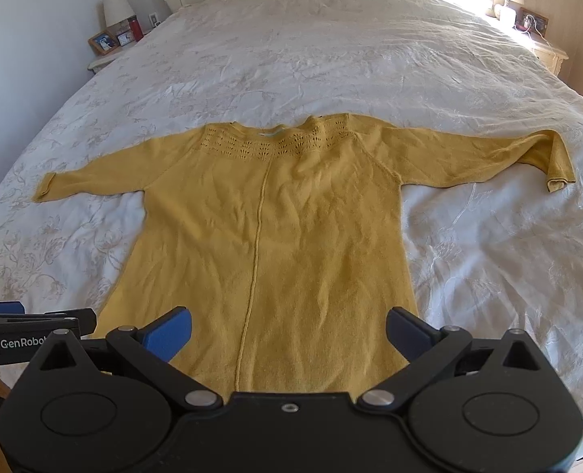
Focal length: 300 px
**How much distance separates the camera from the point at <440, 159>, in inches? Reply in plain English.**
The point at <440, 159> is at a depth of 17.1 inches.

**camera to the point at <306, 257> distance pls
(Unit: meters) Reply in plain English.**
Along the camera's viewing axis, the point at <306, 257> is 0.362 meters out.

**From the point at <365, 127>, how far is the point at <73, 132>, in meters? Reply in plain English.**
The straight-line distance between the point at <365, 127> and the point at <73, 132> is 0.814 meters.

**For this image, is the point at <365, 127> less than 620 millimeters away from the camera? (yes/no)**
yes

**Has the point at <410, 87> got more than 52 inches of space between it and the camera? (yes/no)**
no

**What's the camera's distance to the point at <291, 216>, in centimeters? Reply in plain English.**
The point at <291, 216> lies at roughly 40.1 centimeters from the camera.

